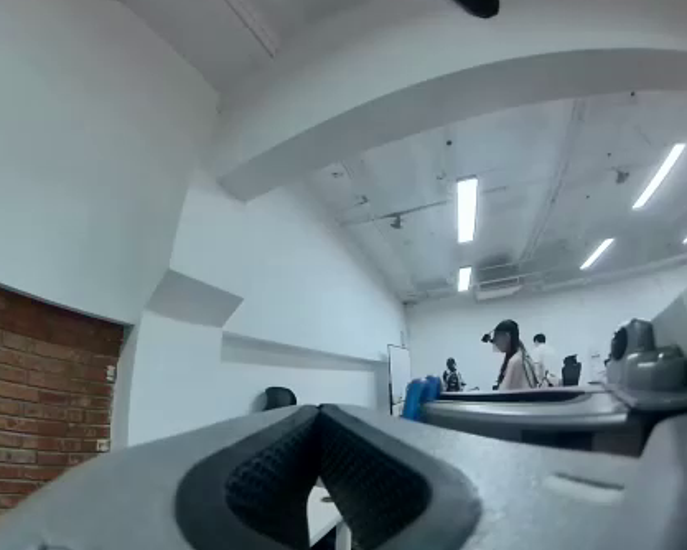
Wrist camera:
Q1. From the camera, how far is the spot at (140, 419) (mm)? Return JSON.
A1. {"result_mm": 650}

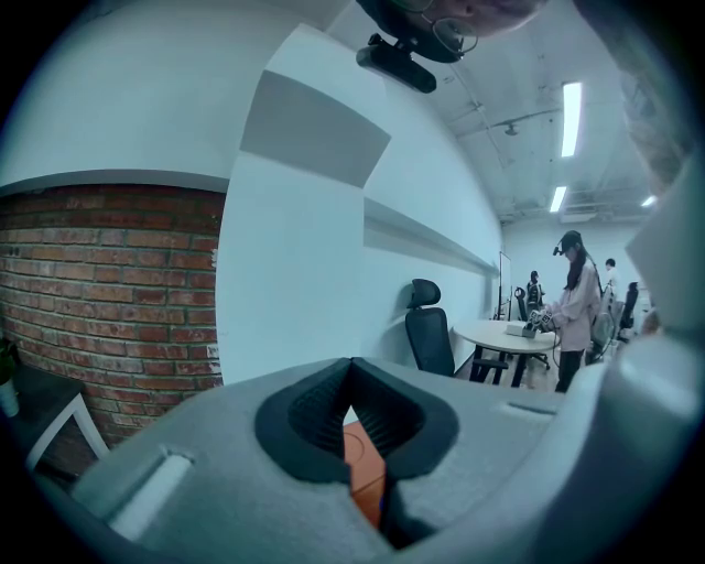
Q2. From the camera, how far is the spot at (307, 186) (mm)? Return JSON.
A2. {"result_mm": 424}

